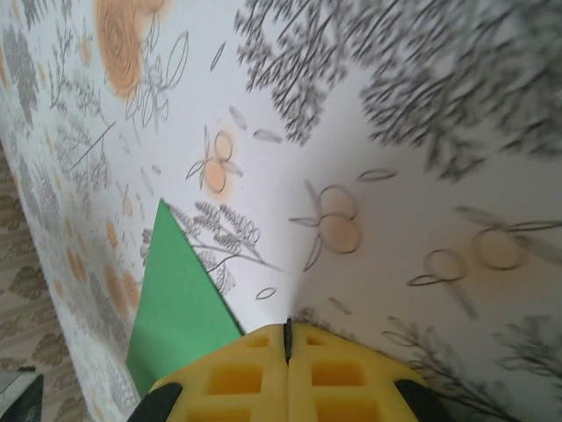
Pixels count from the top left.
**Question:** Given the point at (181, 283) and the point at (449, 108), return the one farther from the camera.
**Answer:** The point at (181, 283)

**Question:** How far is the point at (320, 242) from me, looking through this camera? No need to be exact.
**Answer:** 8 cm

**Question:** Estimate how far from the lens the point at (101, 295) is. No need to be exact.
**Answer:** 28 cm

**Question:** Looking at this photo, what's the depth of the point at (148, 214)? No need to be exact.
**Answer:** 15 cm

